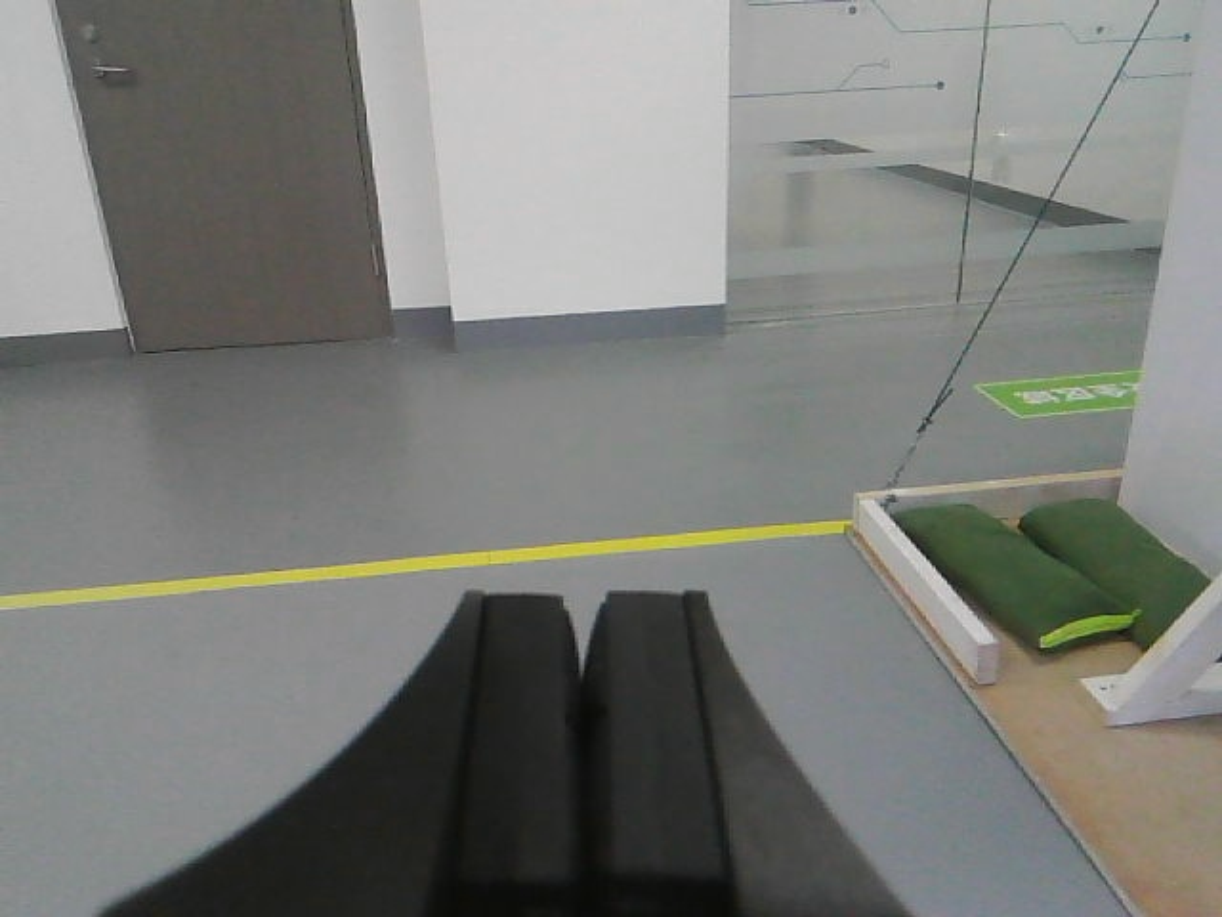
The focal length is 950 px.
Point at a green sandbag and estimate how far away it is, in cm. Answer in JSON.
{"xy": [1041, 600], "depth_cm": 152.4}
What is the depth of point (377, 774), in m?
0.09
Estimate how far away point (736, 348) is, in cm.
308.0
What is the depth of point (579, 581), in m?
1.82
